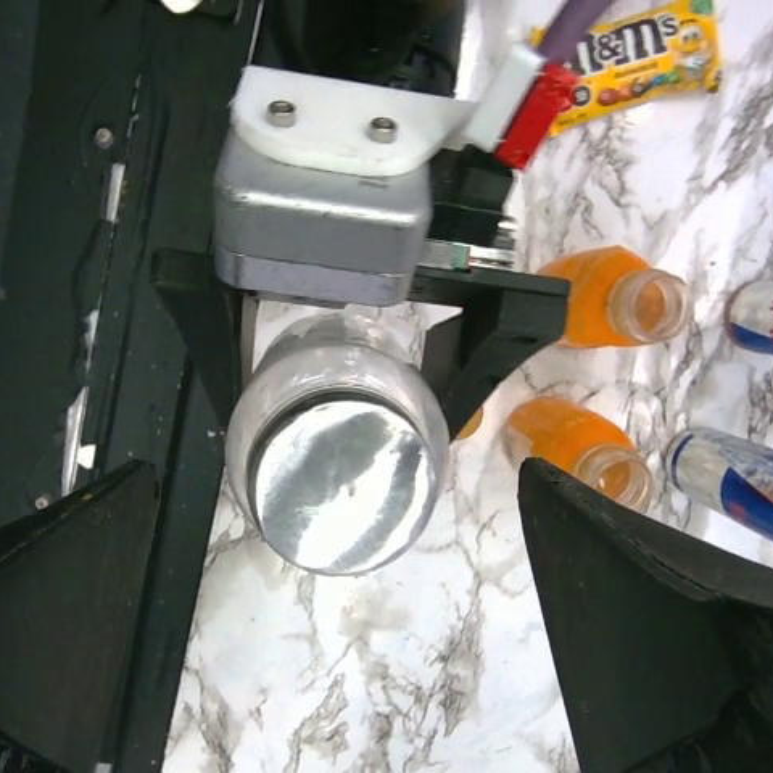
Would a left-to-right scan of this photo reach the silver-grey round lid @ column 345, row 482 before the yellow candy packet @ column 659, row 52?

yes

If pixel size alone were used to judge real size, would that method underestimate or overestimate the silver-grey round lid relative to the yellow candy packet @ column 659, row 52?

overestimate

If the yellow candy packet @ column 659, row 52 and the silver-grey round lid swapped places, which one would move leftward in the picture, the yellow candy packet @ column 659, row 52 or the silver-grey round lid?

the yellow candy packet

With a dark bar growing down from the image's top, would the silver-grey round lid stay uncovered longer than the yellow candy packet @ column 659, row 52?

yes

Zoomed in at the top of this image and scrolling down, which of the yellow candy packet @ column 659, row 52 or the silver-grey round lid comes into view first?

the yellow candy packet

